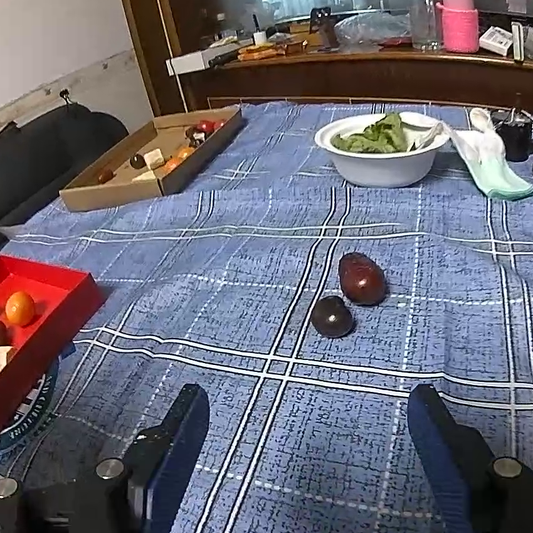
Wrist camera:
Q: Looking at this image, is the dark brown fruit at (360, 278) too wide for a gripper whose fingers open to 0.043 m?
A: no
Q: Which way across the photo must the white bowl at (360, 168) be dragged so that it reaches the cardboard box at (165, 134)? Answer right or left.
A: left
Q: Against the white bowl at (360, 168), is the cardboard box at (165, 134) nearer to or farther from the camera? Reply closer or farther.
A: farther
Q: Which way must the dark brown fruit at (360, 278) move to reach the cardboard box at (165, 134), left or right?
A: left
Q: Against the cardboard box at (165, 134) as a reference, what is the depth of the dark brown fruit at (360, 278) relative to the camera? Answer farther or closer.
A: closer
